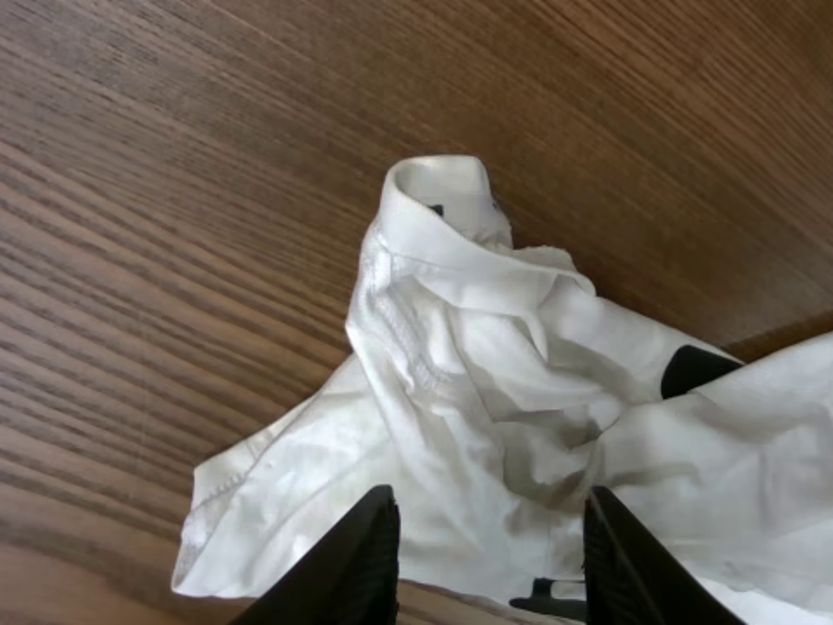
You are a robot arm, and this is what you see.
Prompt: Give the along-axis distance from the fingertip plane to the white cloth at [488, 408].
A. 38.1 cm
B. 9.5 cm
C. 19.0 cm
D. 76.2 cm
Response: B

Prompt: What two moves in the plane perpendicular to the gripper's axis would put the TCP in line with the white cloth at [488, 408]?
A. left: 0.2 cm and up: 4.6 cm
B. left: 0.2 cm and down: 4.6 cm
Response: B

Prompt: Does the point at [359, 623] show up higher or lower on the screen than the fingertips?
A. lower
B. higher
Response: A

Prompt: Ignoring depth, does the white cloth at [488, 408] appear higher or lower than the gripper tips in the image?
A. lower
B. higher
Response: B

